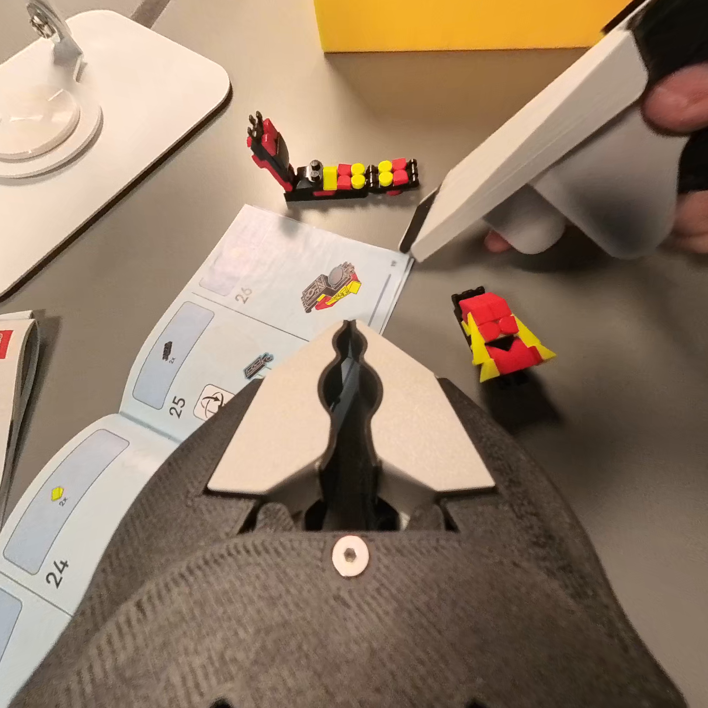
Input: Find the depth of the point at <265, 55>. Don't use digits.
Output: twenty-two centimetres
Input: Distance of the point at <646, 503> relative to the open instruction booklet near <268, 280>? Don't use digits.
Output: twenty-one centimetres
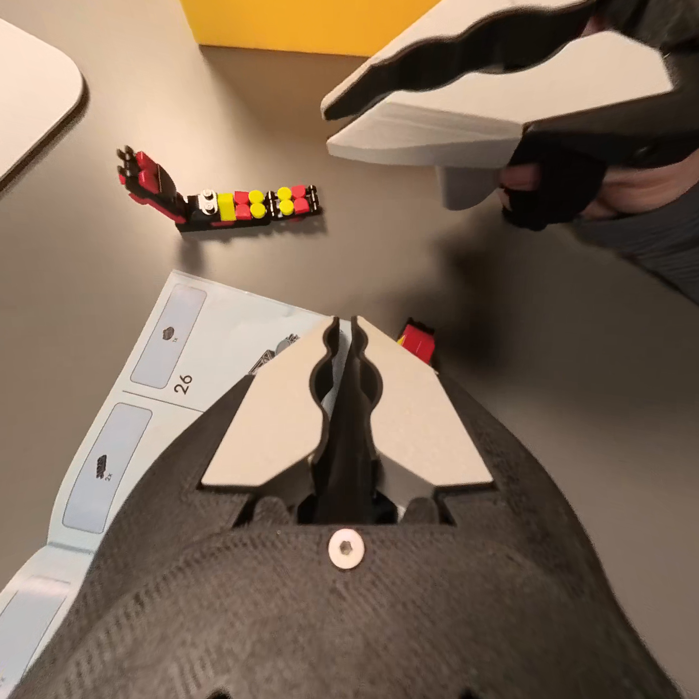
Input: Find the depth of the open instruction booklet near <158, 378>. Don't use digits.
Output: fourteen centimetres
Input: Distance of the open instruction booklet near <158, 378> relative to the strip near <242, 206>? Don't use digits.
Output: ten centimetres
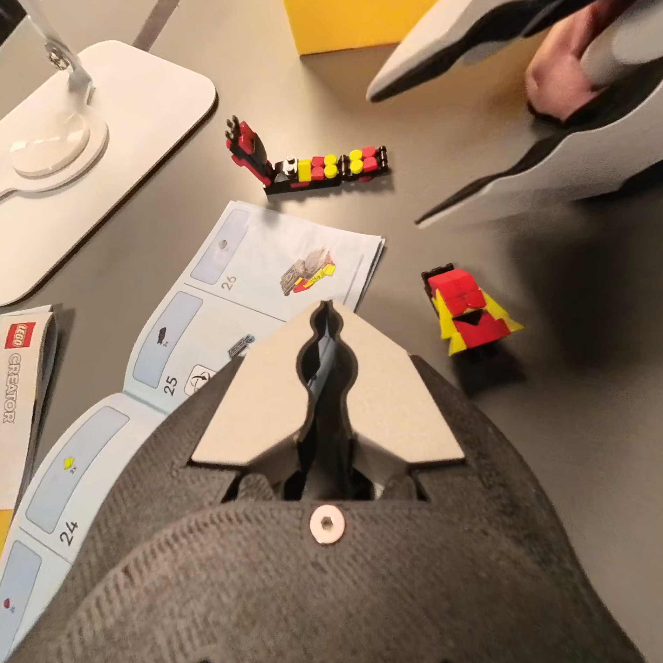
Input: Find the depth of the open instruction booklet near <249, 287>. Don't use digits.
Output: seventeen centimetres
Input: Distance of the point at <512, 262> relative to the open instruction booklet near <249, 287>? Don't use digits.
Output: fifteen centimetres
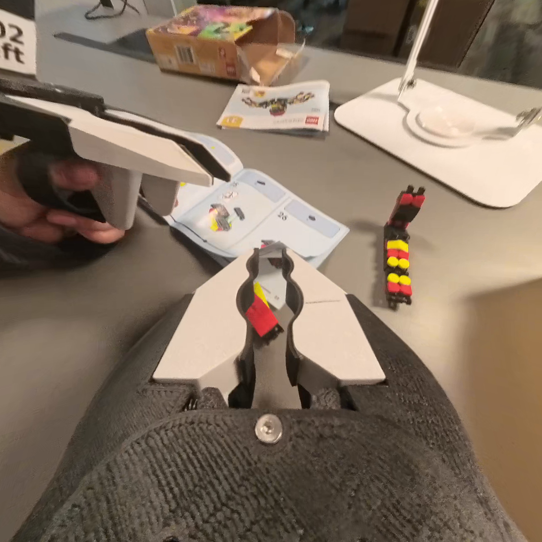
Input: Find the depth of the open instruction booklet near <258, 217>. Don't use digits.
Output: twenty-one centimetres
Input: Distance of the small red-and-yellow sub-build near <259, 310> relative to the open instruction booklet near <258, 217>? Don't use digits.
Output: ten centimetres
